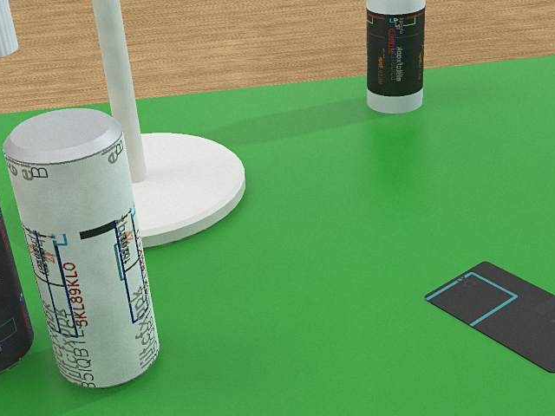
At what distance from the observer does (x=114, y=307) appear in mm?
391

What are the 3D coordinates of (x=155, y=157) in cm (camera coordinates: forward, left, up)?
(61.1, 9.0, 3.8)

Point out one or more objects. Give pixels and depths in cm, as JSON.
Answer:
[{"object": "card", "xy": [520, 315], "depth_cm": 44.5}, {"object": "can", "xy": [84, 244], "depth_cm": 36.9}]

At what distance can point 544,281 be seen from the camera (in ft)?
1.55

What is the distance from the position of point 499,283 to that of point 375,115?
0.817 feet

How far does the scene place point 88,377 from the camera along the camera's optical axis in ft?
1.34

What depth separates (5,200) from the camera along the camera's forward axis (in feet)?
1.96

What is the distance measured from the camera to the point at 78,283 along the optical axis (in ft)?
1.24

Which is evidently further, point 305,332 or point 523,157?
point 523,157

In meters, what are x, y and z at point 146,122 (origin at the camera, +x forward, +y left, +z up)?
(0.702, 0.112, 0.073)

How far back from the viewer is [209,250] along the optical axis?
0.52m

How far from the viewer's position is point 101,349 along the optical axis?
399 millimetres

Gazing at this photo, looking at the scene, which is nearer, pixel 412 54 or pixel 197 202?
pixel 197 202

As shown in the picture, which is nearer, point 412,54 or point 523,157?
point 523,157

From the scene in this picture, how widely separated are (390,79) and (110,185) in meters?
0.36

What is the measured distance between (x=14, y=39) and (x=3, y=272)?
0.12 meters

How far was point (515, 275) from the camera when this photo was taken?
18.87 inches

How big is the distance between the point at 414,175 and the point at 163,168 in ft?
0.59
